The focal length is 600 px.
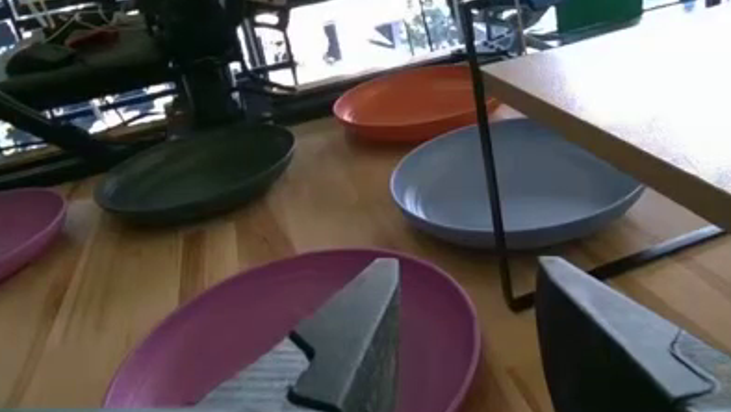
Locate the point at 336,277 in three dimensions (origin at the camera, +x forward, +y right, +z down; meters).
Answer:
(0.402, -0.018, 0.047)

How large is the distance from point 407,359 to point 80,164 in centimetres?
53.5

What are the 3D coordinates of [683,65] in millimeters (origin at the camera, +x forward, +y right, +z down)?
(247, 138, -61)

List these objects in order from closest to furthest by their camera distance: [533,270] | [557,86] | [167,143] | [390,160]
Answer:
[557,86] → [533,270] → [390,160] → [167,143]

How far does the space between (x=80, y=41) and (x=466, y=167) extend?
86.6cm

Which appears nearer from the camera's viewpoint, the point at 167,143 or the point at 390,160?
the point at 390,160

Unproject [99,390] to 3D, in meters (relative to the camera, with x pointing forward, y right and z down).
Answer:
(0.371, -0.155, 0.108)

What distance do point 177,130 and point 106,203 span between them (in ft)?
0.565

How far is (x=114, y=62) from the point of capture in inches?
40.12

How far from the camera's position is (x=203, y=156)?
2.172 feet

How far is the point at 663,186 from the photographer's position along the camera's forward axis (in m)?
0.179

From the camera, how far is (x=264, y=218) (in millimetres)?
532

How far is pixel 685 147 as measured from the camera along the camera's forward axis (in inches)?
7.12

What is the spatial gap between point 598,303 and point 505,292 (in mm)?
286

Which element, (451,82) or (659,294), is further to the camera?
(451,82)

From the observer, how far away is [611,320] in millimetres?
76

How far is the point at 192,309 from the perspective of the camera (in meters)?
0.384

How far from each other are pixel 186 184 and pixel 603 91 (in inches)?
18.59

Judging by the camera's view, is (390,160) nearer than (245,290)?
No

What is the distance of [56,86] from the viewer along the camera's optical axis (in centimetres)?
101.0

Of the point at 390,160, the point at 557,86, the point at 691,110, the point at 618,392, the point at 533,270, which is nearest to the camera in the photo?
the point at 618,392

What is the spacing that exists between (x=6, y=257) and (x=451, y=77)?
0.493 m

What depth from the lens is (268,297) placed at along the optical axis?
0.399 meters
